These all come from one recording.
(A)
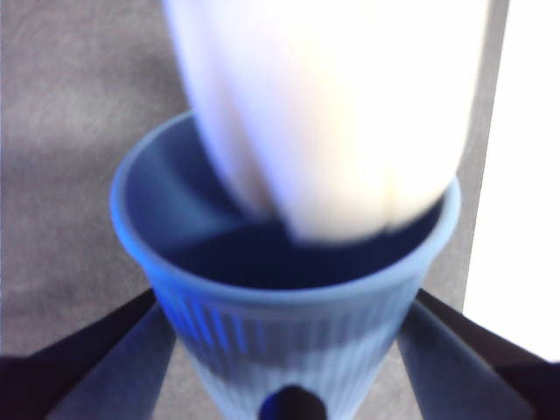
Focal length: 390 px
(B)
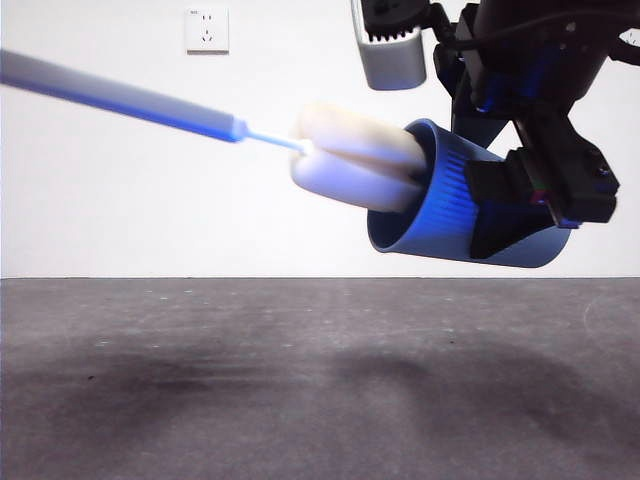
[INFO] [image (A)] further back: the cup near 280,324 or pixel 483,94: Pixel 483,94.
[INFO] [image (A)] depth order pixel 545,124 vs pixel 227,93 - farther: Pixel 545,124.
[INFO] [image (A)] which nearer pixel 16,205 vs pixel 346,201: Pixel 346,201.
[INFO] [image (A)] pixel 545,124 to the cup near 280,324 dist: 26.7 inches.
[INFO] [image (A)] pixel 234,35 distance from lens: 3.5 inches.
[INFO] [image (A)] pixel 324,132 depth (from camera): 3.8 inches.
